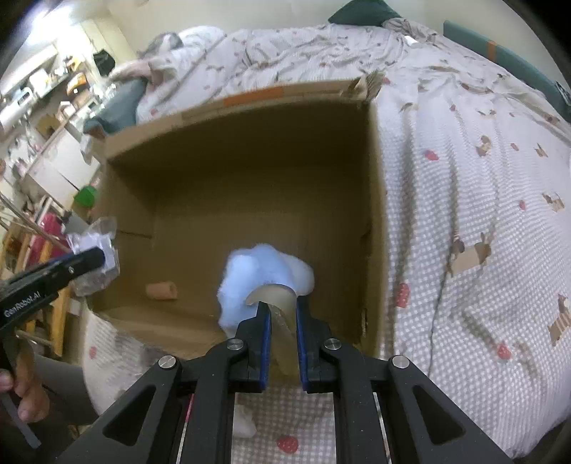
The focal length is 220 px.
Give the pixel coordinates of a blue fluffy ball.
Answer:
(243, 275)

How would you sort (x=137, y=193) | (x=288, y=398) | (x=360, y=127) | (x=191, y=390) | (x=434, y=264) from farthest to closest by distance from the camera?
(x=137, y=193) → (x=434, y=264) → (x=288, y=398) → (x=360, y=127) → (x=191, y=390)

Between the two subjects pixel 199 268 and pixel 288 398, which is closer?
pixel 288 398

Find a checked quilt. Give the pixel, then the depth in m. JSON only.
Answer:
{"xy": [464, 250], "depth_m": 0.182}

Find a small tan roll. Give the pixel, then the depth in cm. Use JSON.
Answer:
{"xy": [162, 289], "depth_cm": 24.5}

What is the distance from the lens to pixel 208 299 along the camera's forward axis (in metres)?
0.237

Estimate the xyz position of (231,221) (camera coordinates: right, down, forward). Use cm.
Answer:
(-6.0, -2.9, 24.4)

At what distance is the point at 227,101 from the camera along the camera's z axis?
0.286m

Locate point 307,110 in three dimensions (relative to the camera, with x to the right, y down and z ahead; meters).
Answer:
(0.017, -0.096, 0.132)

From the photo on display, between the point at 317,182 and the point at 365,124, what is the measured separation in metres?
0.097

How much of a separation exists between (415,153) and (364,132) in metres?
0.157

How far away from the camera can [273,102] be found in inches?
5.13

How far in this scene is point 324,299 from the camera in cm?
20.4

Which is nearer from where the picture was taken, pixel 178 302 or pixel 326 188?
pixel 326 188

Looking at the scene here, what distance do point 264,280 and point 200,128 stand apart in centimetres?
13.4

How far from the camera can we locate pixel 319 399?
0.162m

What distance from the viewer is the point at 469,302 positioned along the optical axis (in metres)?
0.167

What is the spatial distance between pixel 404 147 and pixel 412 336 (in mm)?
239

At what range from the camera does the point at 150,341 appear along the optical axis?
0.487ft

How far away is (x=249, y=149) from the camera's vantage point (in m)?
0.193
